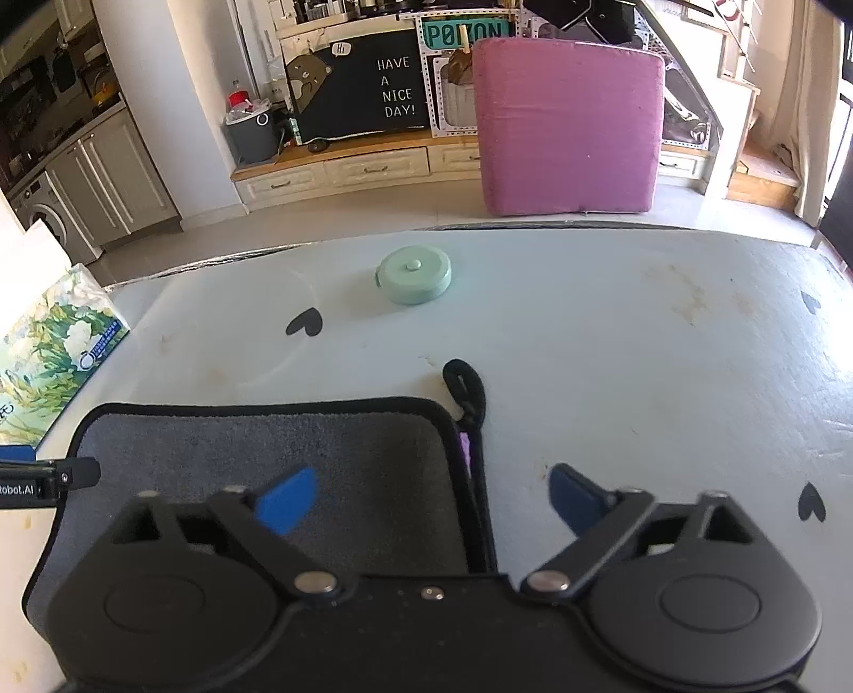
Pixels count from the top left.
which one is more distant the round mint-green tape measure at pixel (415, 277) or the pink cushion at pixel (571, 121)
The pink cushion

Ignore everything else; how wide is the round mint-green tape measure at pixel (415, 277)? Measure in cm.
5.3 centimetres

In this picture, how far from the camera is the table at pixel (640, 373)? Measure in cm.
21.1 centimetres

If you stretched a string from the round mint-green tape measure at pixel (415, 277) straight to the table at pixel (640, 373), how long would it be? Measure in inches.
6.1 inches

